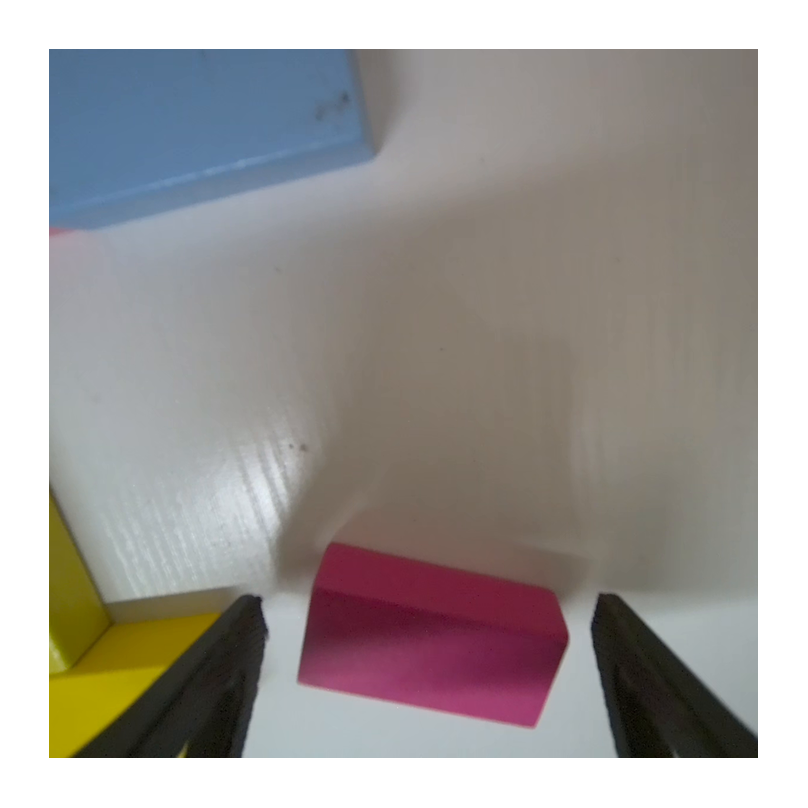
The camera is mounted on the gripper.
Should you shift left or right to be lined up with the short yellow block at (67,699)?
Left.
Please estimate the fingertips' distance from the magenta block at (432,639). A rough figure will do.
~4 mm.
